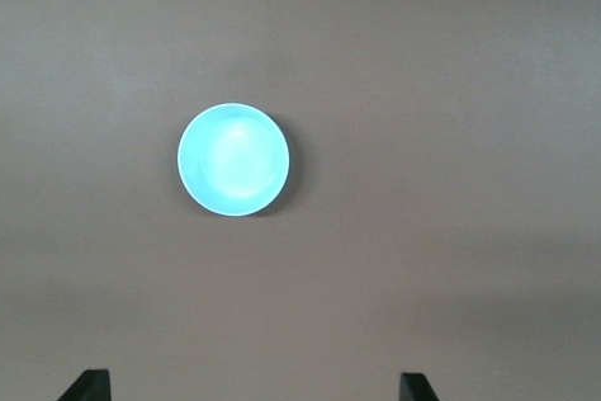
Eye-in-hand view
[INFO] the light blue bowl at (233, 151) lateral side: left
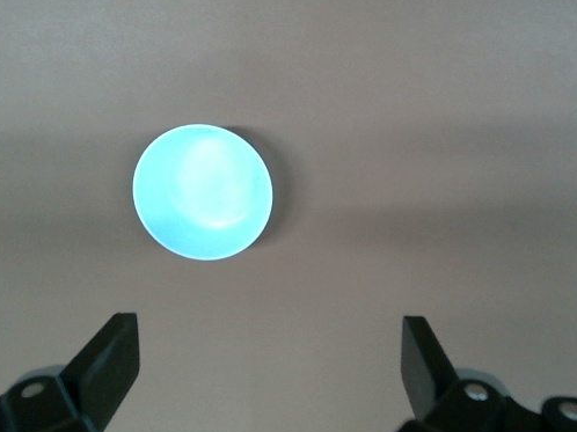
[INFO] the light blue bowl at (202, 181) lateral side: left
